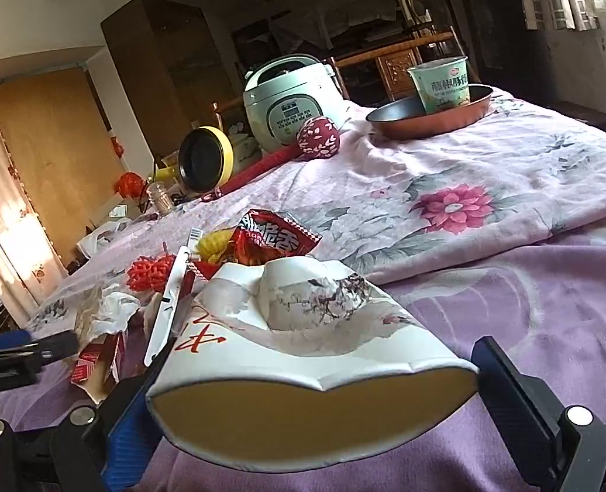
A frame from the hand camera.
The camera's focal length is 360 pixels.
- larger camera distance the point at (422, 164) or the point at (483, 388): point at (422, 164)
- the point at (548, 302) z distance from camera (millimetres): 179
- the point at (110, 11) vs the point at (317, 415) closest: point at (317, 415)
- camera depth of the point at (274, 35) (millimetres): 4562
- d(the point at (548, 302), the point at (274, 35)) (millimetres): 5378
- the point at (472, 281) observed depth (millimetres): 228
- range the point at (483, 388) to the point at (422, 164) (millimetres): 396
